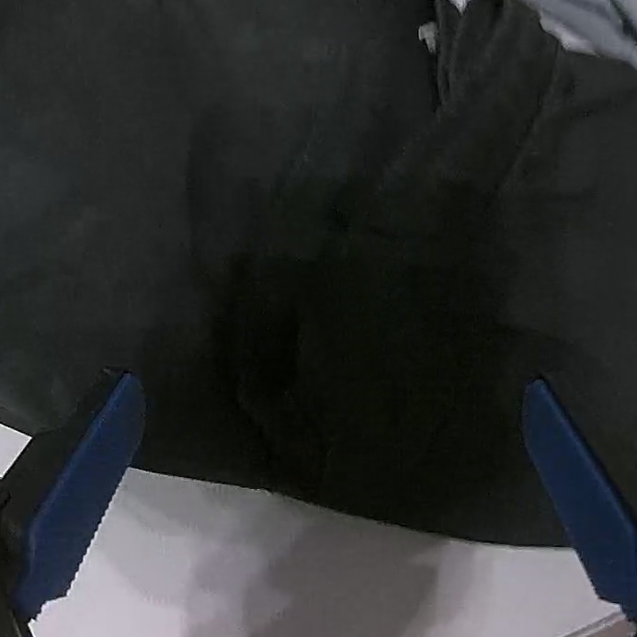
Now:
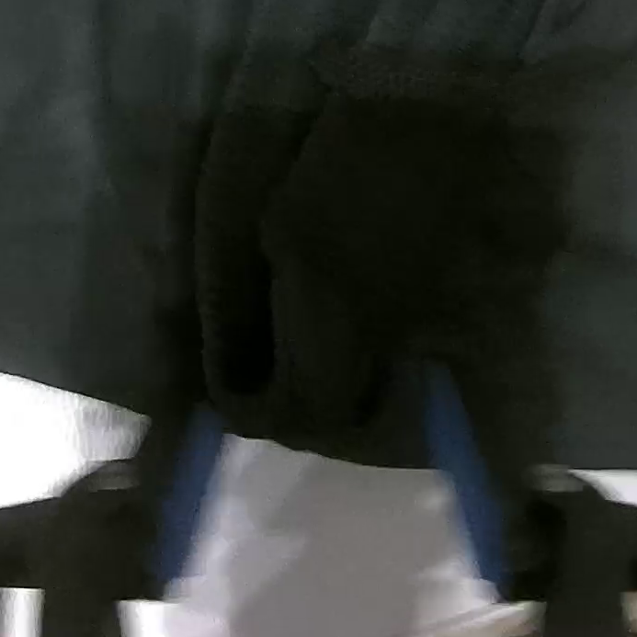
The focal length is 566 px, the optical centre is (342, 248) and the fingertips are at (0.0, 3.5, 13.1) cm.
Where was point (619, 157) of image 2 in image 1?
[582, 282]
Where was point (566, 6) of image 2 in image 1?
[534, 162]
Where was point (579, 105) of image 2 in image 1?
[545, 239]
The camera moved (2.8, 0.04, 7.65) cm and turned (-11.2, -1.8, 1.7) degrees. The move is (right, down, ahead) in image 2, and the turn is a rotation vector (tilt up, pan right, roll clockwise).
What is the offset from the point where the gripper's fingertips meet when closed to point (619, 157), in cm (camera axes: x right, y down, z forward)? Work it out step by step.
Match in image 1: (582, 282)
Lens distortion: too large to triangulate
Depth by eye: about 22.4 cm
Right of the camera: about 12.1 cm
Down from the camera: about -4.0 cm
From the fingertips = (right, down, depth) - fingertips = (12.1, -4.0, 22.4) - (0.0, 3.5, 13.1) = (12.1, -7.5, 9.3) cm
Is that point where the fingertips would close? no
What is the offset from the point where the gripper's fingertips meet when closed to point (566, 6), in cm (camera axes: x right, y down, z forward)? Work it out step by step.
Match in image 1: (534, 162)
Lens distortion: too large to triangulate
Depth by eye: about 21.3 cm
Right of the camera: about 9.6 cm
Down from the camera: about -10.3 cm
From the fingertips = (right, down, depth) - fingertips = (9.6, -10.3, 21.3) - (0.0, 3.5, 13.1) = (9.6, -13.8, 8.2) cm
Is that point where the fingertips would close? no
